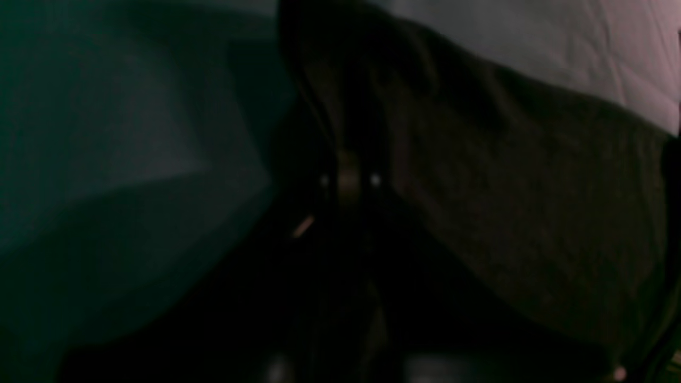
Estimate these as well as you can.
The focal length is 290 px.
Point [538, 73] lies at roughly 0.180 meters from the camera.
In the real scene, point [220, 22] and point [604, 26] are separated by 0.265 meters, point to point.
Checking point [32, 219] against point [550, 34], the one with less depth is point [32, 219].
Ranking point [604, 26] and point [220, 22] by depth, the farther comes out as point [604, 26].
